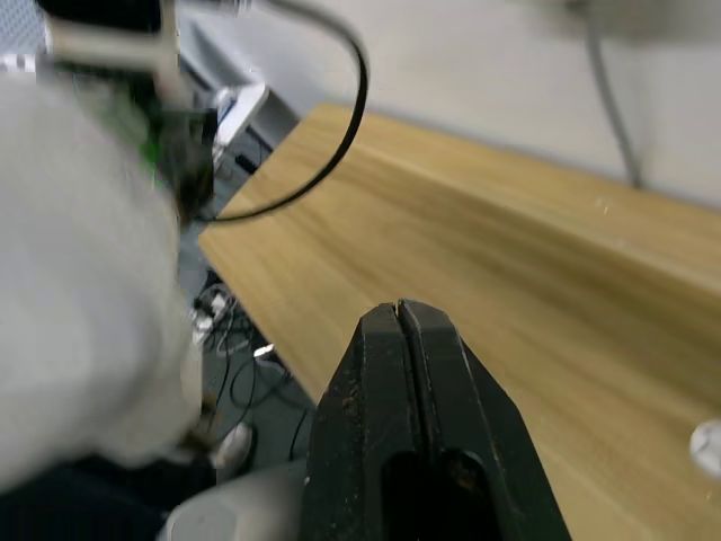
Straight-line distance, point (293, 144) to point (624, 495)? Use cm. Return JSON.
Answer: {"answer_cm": 56}
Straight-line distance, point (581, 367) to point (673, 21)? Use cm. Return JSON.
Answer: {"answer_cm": 19}
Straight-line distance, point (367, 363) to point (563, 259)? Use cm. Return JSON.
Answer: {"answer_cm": 29}
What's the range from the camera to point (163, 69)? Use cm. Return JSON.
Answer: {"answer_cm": 19}
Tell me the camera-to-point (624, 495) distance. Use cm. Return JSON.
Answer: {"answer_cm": 23}
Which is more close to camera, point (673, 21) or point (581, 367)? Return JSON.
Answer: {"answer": "point (673, 21)"}
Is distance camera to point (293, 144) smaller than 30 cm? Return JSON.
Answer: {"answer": false}
